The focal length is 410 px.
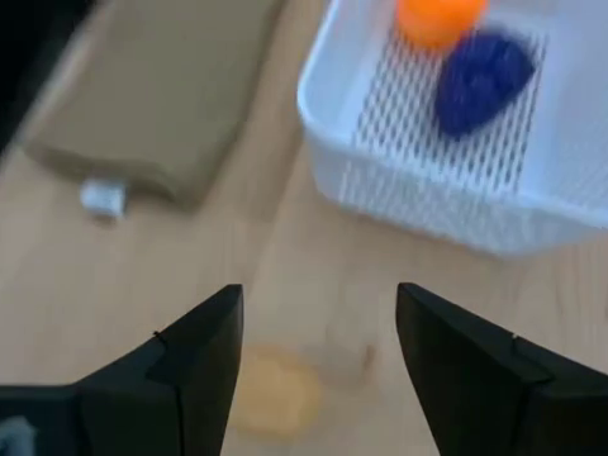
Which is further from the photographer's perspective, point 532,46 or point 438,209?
point 532,46

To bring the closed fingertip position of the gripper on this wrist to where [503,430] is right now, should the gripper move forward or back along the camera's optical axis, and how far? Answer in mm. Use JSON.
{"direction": "back", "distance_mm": 45}

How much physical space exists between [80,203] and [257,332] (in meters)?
0.14

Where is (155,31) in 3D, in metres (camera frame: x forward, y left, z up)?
(0.274, 0.102, 0.135)

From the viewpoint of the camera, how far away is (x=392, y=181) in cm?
18.1

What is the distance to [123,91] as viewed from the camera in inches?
10.13

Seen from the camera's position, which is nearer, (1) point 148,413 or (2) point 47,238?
(1) point 148,413

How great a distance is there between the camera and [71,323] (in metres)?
0.22

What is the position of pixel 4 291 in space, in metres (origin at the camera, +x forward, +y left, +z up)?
(0.230, 0.177, -0.038)

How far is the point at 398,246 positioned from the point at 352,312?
4.6 centimetres

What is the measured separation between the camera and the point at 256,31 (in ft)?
0.91

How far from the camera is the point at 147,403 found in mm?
47

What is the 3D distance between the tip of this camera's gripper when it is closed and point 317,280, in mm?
123

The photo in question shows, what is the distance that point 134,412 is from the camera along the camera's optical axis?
4.3cm

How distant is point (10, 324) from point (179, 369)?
0.23m

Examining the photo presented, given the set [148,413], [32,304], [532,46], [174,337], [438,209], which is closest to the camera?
[148,413]

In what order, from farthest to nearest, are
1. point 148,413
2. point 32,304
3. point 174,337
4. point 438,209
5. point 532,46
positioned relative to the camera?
point 532,46 > point 32,304 > point 438,209 > point 174,337 > point 148,413

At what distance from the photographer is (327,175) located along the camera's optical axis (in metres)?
0.20

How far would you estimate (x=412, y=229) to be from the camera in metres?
0.24

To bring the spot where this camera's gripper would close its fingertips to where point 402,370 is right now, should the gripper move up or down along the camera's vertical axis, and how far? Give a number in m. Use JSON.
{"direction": "down", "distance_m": 0.056}

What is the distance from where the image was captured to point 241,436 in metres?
0.20

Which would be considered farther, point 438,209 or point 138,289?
point 138,289

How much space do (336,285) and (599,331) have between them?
0.14 metres

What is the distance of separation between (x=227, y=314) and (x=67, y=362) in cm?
18.6

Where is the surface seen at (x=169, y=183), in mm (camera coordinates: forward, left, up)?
(227, 76, 25)

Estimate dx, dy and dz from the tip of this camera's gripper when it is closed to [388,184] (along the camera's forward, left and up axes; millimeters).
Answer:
(76, -34, 39)

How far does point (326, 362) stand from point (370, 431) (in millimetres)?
40
